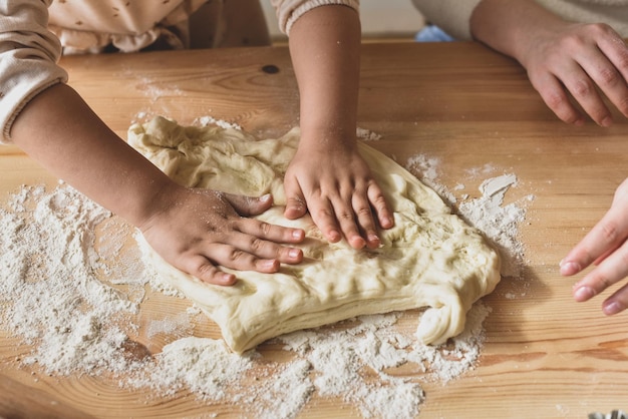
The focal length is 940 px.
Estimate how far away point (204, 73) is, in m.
0.92
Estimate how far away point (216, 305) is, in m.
0.70
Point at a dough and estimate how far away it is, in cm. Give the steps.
Position in the image: (327, 268)
Opposite edges: (128, 141), (484, 295)
Apparent size = sqrt((484 - 128)^2 + (295 - 141)^2) = 388 px
Physical size: about 30.0 cm
Depth = focal length * physical size / apparent size = 940 * 30.0 / 388 = 72.7 cm
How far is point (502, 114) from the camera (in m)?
0.88
